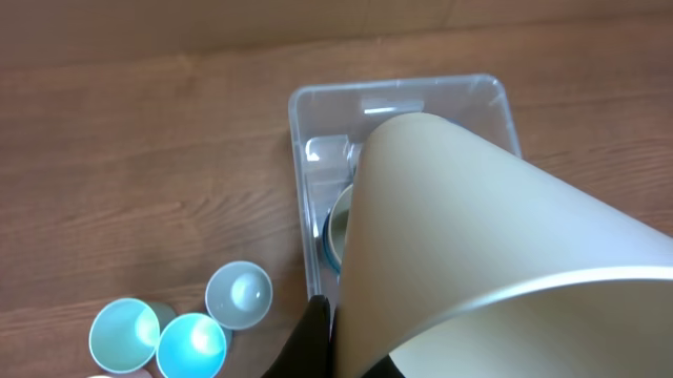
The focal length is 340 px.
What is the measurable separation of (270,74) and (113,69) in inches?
9.92

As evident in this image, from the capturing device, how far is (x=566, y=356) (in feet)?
0.396

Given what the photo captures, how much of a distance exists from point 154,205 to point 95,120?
169 mm

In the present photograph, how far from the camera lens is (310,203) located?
51.3 cm

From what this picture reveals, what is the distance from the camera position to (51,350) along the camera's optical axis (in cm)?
44.1

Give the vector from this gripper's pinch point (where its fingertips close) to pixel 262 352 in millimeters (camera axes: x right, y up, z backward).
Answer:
(-102, -187, -366)

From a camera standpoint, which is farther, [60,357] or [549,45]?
[549,45]

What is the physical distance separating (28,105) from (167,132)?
8.48 inches

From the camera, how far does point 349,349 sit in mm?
66

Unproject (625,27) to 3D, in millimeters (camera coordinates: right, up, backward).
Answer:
(549, 311, -647)

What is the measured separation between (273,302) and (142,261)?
19.4cm

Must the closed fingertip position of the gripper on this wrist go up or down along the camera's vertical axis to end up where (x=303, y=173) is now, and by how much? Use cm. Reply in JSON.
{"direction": "up", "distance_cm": 5.3}

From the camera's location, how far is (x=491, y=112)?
0.448 metres

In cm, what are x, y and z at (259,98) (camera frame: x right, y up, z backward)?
(-12.8, 14.9, -55.3)

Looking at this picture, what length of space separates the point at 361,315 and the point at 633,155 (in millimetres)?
718

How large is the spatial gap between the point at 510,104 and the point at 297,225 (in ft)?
1.371

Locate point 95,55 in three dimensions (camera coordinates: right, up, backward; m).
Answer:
(-0.382, 0.212, -0.531)

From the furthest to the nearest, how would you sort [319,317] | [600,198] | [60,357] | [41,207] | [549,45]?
1. [549,45]
2. [600,198]
3. [41,207]
4. [60,357]
5. [319,317]

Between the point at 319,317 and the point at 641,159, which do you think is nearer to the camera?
the point at 319,317

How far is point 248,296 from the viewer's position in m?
0.470

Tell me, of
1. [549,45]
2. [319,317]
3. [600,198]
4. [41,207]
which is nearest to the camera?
[319,317]

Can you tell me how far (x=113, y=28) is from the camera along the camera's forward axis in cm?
49.0

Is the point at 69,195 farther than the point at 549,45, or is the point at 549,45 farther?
the point at 549,45

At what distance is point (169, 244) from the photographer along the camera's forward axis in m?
0.486

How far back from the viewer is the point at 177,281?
1.556ft

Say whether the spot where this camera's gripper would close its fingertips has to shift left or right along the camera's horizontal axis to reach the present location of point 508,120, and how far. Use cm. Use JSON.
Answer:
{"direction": "right", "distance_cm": 21.4}

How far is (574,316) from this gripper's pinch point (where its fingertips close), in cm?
8.9
